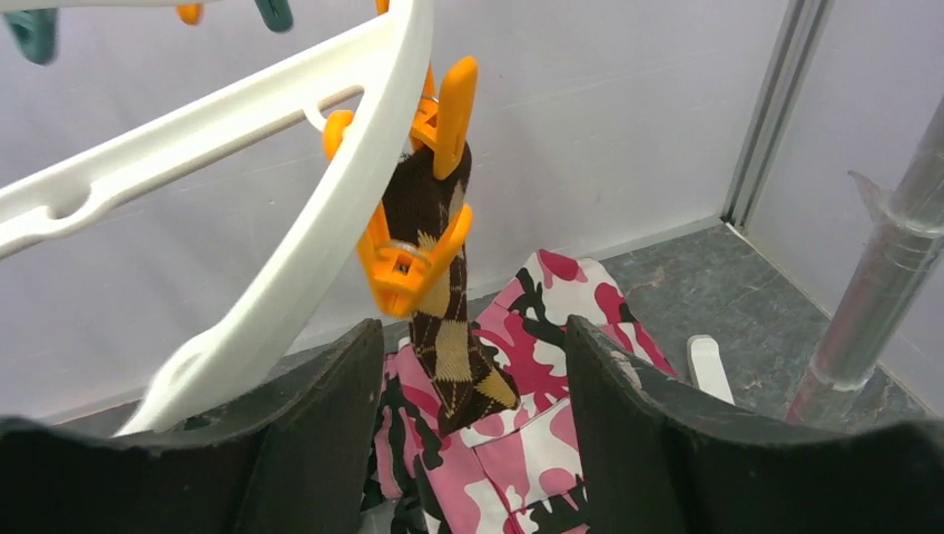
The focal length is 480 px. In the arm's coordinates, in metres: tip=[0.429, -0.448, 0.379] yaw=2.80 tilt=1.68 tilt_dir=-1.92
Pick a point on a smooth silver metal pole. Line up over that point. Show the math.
Smooth silver metal pole: at (906, 244)
Spot straight below the gripper: below the picture
Error right in the picture ≈ 0.155 m
Error up in the picture ≈ 0.034 m
Picture right, in the arm's axes = (cos(yaw), sin(yaw)) = (cos(2.80), sin(2.80)) = (-0.942, 0.335)
Picture up, in the arm's axes = (-sin(yaw), cos(yaw)) = (-0.335, -0.942)
Move = error right × picture right + error up × picture up = 0.155 × (-0.942, 0.335) + 0.034 × (-0.335, -0.942) = (-0.157, 0.020) m
New position = tip + move = (0.429, -0.448) + (-0.157, 0.020) = (0.272, -0.428) m
Length of the move = √((-0.157)² + 0.020²) = 0.158 m
Already lined up (within 0.02 m)? 0.158 ≥ 0.02, so no
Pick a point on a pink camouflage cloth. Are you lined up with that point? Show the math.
Pink camouflage cloth: at (487, 481)
Spot straight below the gripper: below the picture
Error right in the picture ≈ -0.021 m
Error up in the picture ≈ 0.079 m
Picture right, in the arm's axes = (cos(yaw), sin(yaw)) = (cos(2.80), sin(2.80)) = (-0.942, 0.335)
Picture up, in the arm's axes = (-sin(yaw), cos(yaw)) = (-0.335, -0.942)
Move = error right × picture right + error up × picture up = -0.021 × (-0.942, 0.335) + 0.079 × (-0.335, -0.942) = (-0.007, -0.081) m
New position = tip + move = (0.429, -0.448) + (-0.007, -0.081) = (0.422, -0.529) m
Length of the move = √((-0.007)² + (-0.081)²) = 0.081 m
Lined up (within 0.02 m)? 0.081 ≥ 0.02, so no
